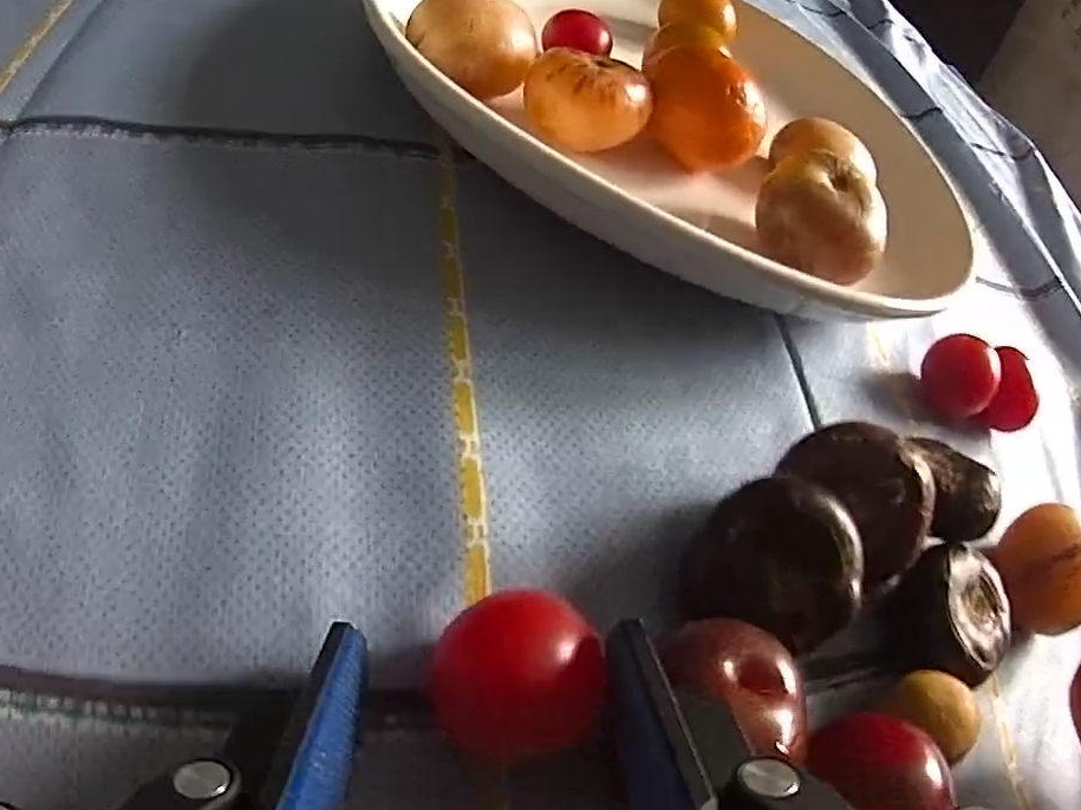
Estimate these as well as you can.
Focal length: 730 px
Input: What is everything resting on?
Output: A grey-blue cloth with dark and yellow lines.
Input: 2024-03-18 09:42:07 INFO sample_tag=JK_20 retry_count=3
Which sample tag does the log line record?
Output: JK_20
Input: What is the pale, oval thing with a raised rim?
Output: A shallow dish
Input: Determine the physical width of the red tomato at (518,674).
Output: 29 mm
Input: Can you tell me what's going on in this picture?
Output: A gripper with blue-lined jaws is positioned around a round red fruit or vegetable on a cloth, with more produce lying nearby and in a pale oval dish.
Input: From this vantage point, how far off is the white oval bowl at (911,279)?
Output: 228 mm
